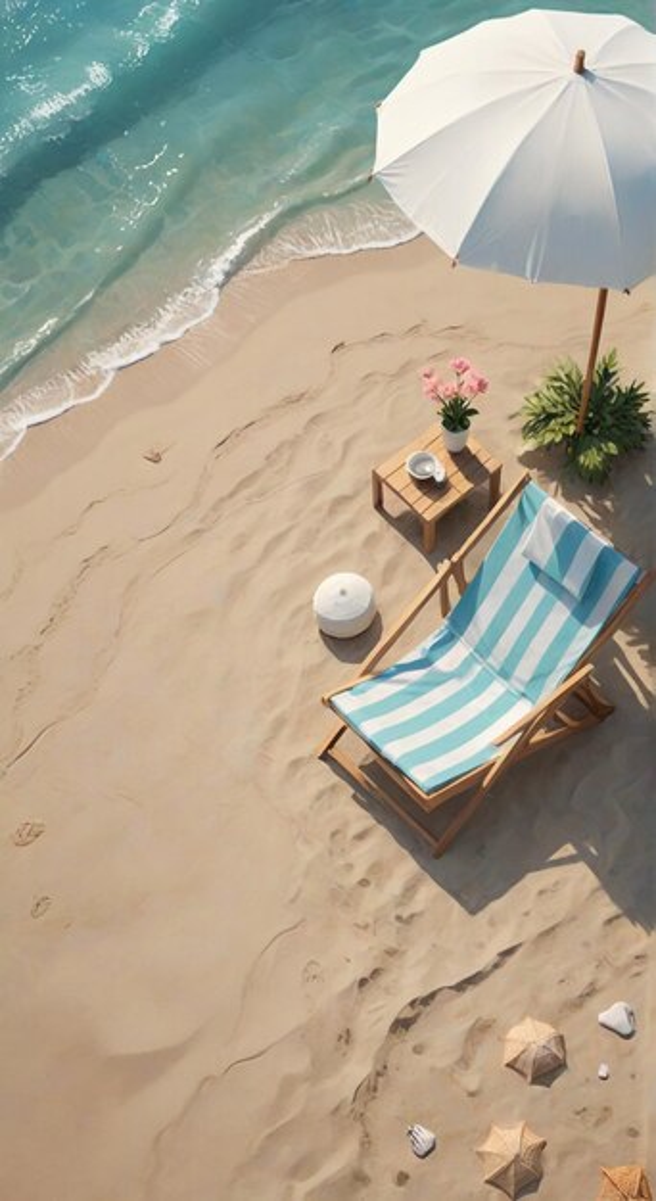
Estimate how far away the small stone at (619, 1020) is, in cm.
504.7
